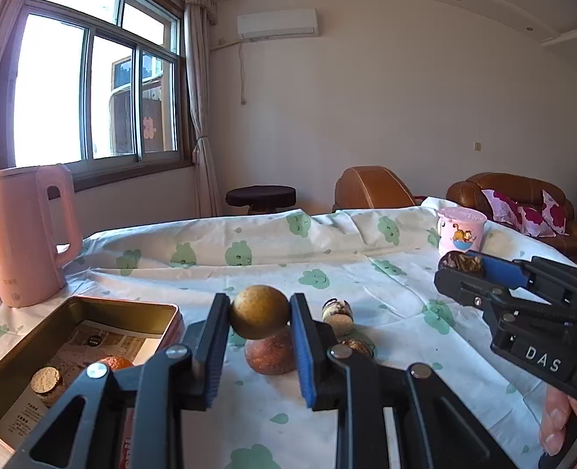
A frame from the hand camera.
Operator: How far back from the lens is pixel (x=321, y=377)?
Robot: 7 centimeters
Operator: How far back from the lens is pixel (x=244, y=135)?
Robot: 248 centimeters
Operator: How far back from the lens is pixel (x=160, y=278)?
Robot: 37 centimeters
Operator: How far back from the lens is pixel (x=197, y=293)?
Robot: 33 centimeters
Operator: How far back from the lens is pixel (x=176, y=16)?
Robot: 167 centimeters
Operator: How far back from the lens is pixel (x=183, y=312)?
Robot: 30 centimeters
